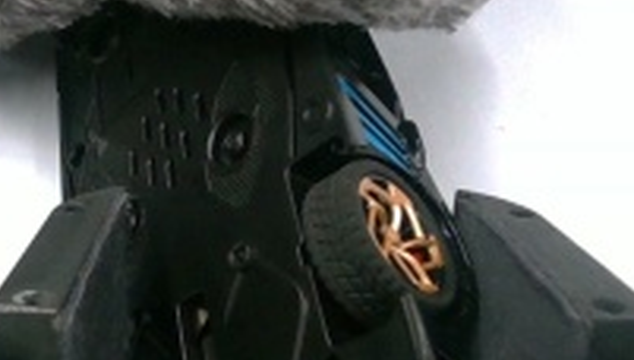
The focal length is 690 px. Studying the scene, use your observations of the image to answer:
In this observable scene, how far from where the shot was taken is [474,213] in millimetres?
85

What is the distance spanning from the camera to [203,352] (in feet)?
0.273

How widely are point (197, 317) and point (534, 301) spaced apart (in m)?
0.039

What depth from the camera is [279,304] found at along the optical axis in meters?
0.078

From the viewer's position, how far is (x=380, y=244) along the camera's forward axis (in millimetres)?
75

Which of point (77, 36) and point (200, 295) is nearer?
point (200, 295)

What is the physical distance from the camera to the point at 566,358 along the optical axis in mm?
67

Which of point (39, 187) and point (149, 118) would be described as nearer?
point (149, 118)

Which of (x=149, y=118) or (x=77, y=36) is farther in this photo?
(x=77, y=36)

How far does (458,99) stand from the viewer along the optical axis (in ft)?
0.583

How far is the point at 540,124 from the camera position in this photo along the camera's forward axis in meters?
0.174

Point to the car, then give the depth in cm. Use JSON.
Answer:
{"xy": [247, 298], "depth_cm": 8.1}

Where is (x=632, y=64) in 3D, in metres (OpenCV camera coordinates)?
(0.079, -0.029, 0.187)

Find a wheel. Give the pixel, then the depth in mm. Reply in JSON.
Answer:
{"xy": [373, 241], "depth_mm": 74}

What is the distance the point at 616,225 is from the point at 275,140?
0.101 meters

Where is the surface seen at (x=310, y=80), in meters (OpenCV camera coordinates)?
(-0.001, -0.012, 0.086)

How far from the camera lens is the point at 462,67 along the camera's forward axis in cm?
18.4

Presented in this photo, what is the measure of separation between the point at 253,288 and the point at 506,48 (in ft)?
0.429
